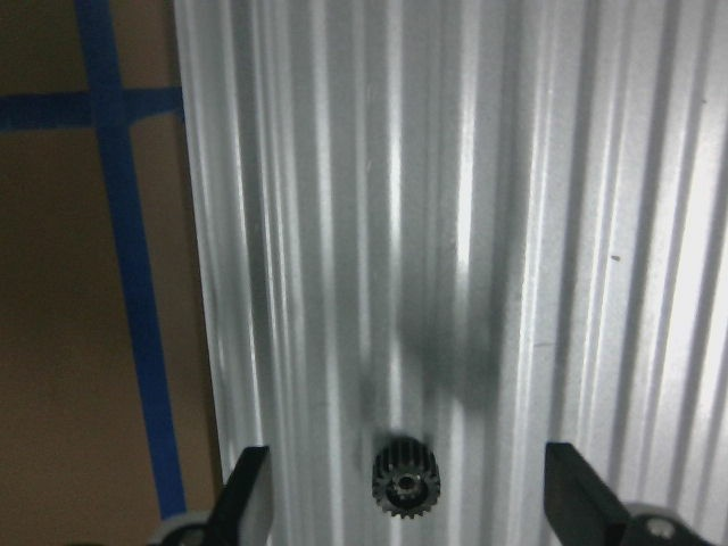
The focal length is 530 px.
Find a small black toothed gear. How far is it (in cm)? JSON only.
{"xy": [405, 474], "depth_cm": 16.4}
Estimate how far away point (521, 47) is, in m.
0.139
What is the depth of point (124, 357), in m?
0.171
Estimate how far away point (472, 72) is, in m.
0.141
